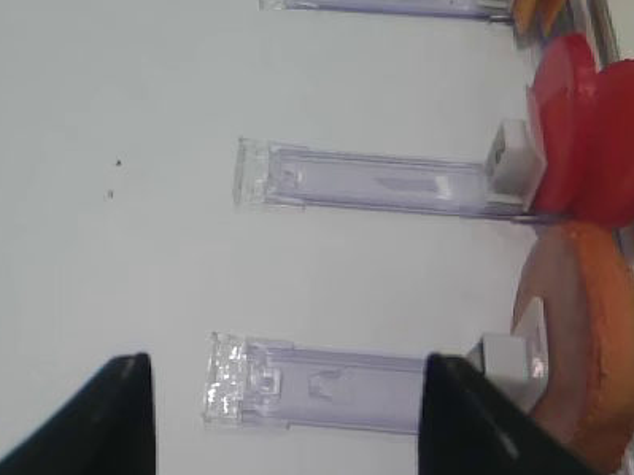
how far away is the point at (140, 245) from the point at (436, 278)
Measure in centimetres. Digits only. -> 12.7
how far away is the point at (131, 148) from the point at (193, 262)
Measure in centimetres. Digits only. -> 7.0
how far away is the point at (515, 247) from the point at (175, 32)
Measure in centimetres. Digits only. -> 20.5
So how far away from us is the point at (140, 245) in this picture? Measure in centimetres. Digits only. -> 33.6
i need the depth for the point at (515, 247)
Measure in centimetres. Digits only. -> 33.3
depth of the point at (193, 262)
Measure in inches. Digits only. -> 13.1
